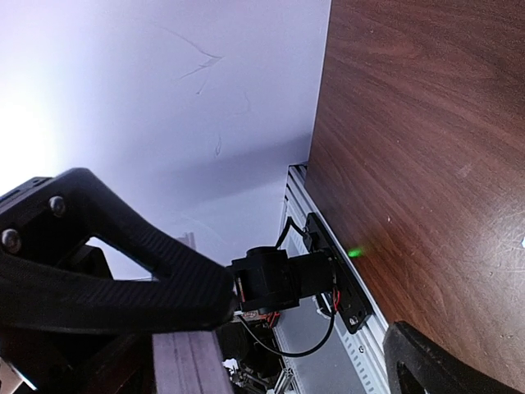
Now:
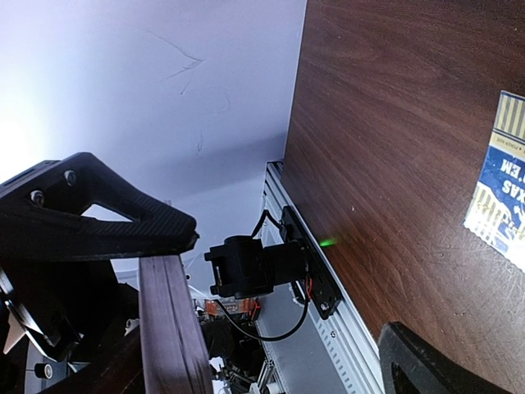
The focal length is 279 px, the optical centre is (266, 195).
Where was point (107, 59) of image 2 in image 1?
[116, 57]
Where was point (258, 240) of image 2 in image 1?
[283, 251]
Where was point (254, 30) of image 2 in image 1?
[275, 25]
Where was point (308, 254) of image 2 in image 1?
[336, 265]
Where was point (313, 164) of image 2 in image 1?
[342, 169]
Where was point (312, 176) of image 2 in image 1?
[341, 181]
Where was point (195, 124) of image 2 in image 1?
[213, 126]
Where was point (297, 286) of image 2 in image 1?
[321, 296]
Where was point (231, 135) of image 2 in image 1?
[251, 137]
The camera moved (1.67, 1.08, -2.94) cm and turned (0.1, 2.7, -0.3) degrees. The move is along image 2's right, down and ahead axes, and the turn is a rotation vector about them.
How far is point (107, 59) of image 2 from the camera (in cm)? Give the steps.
In image 1: (116, 57)
Lens distortion: too large to triangulate
Depth ~ 35.2 cm
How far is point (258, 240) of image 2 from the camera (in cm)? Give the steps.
In image 1: (283, 251)
Lens distortion: small
With the camera's turn undone = (283, 251) rotated by (-0.1, -2.7, 0.3) degrees = (270, 251)
Shift in x = 270 - 258 = 12 px
Pixels from centre = 270 - 266 = 4 px
Depth = (focal length * move right - pixels from centre * move ahead) / shift = (279 * 1.67 - 4 * (-2.94)) / 12 = (465.93 - (-11.76)) / 12 = 477.69 / 12 = 39.8 cm
